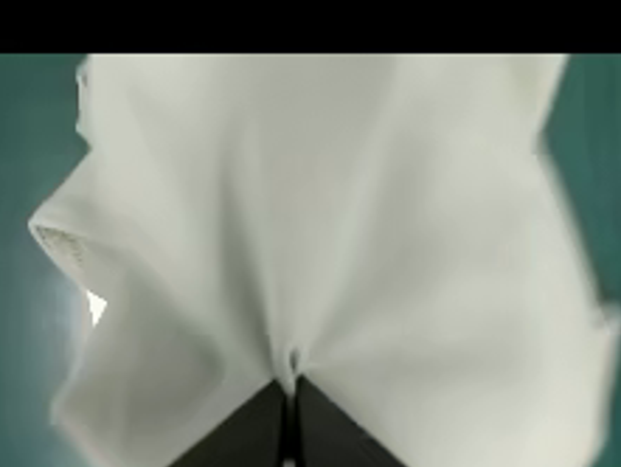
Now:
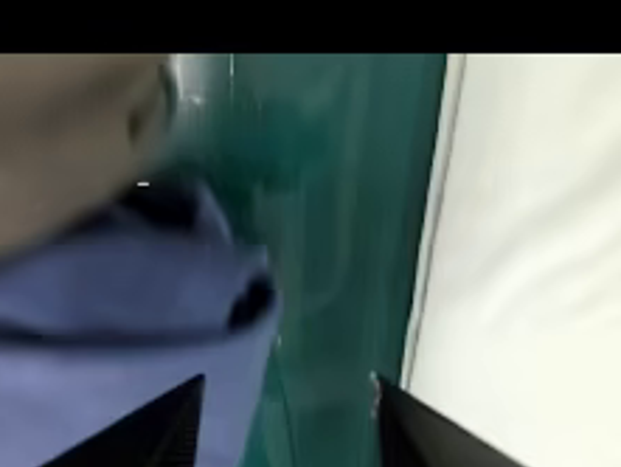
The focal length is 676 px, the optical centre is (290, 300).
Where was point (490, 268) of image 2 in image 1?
out of view
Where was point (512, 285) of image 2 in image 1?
out of view
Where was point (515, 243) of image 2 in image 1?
out of view
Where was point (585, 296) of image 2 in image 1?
out of view
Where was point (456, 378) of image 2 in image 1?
out of view
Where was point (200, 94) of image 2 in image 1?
out of view
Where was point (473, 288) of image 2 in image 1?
out of view
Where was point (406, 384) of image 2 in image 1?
out of view
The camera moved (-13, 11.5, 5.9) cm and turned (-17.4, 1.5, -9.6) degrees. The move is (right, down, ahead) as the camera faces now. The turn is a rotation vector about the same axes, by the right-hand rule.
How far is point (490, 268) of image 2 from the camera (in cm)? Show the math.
Same point in image 1: out of view, so can't triangulate
Estimated depth ≈ 31.3 cm
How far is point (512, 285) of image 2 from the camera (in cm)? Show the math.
Same point in image 1: out of view, so can't triangulate
Estimated depth ≈ 31.7 cm
